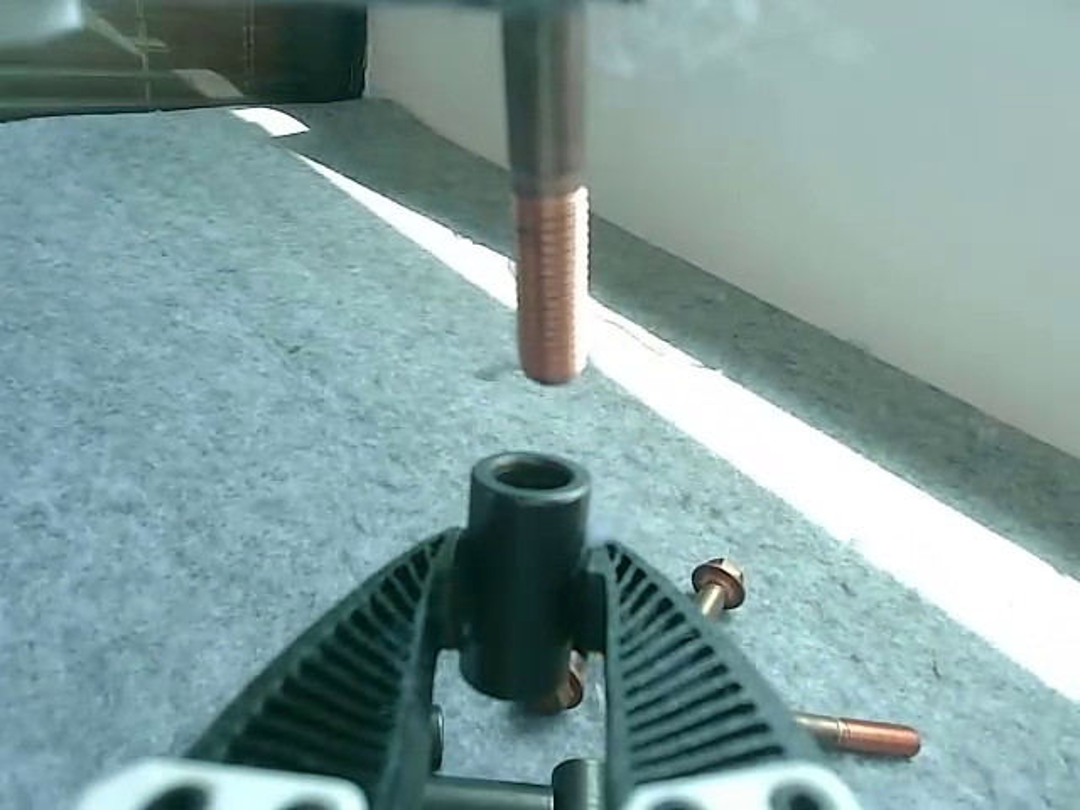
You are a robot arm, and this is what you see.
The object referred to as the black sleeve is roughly 40 millimeters long.
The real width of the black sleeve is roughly 20 millimeters.
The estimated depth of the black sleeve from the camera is 118 millimeters.
